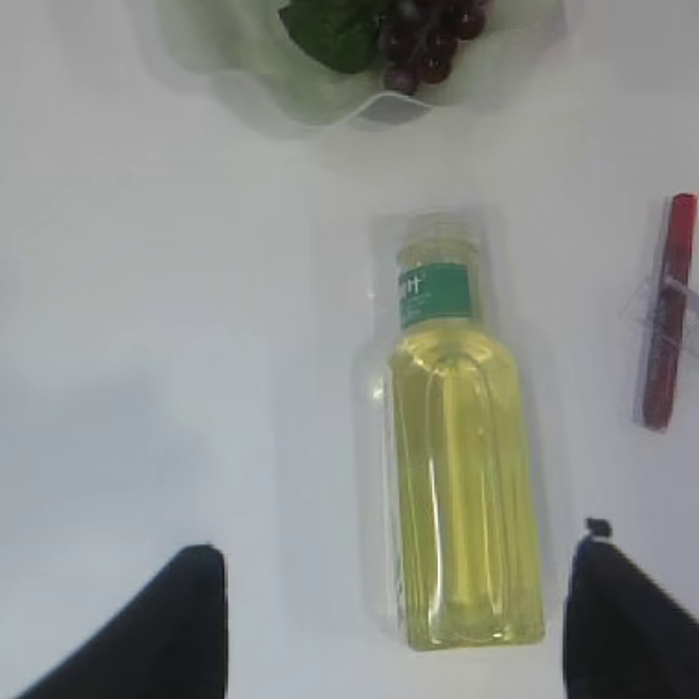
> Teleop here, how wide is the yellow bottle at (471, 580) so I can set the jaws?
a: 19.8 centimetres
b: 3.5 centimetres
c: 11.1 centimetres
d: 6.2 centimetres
d
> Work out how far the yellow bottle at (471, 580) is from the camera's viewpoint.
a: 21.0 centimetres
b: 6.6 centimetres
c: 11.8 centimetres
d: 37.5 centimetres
d
